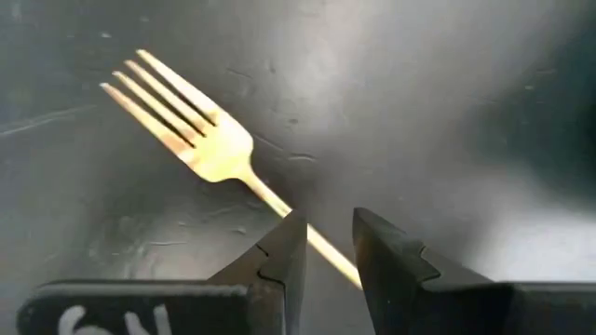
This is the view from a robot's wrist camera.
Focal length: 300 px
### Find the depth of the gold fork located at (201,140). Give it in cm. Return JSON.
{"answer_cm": 11.3}

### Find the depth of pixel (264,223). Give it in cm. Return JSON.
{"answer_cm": 12.6}

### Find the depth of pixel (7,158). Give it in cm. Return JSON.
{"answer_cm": 9.7}

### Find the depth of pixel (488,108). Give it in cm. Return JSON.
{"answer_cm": 15.0}

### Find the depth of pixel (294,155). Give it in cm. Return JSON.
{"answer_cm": 12.5}

